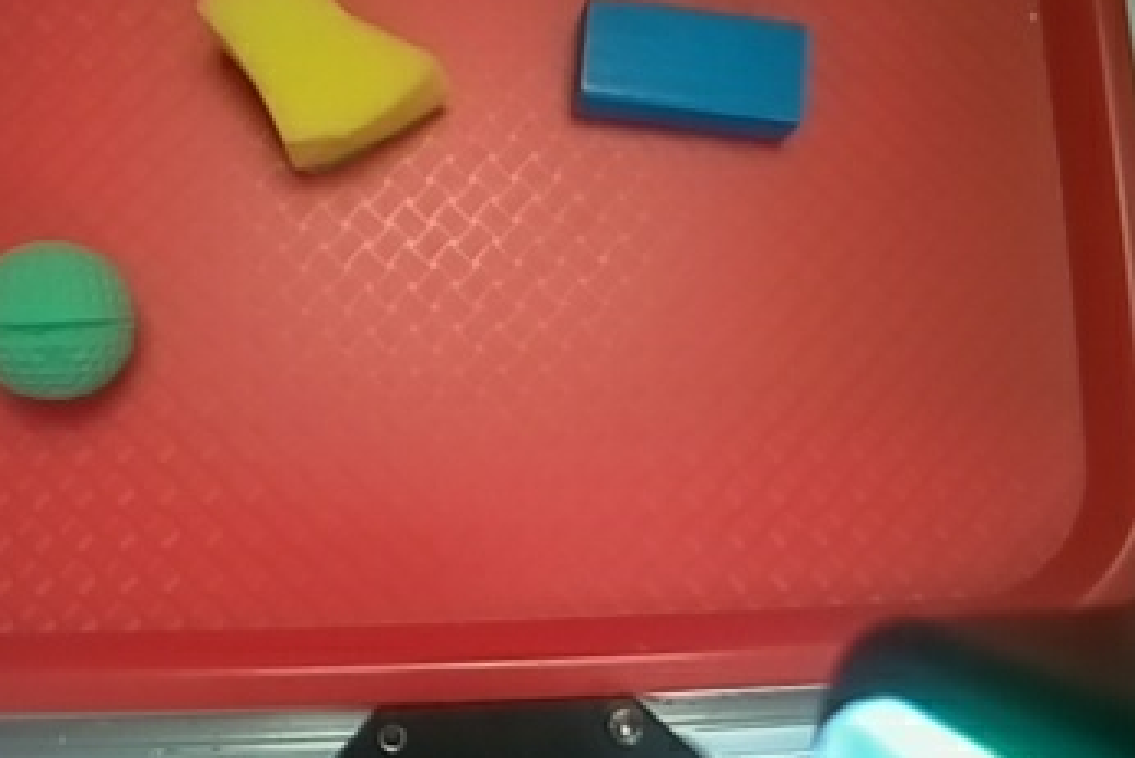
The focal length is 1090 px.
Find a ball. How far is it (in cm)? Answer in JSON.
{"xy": [54, 323], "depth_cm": 24.8}
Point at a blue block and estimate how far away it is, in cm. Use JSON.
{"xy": [690, 67], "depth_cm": 28.0}
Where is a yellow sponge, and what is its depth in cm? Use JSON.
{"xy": [316, 57], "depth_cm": 26.1}
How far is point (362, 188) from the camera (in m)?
0.286
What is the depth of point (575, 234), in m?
0.286
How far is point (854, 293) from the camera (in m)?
0.287
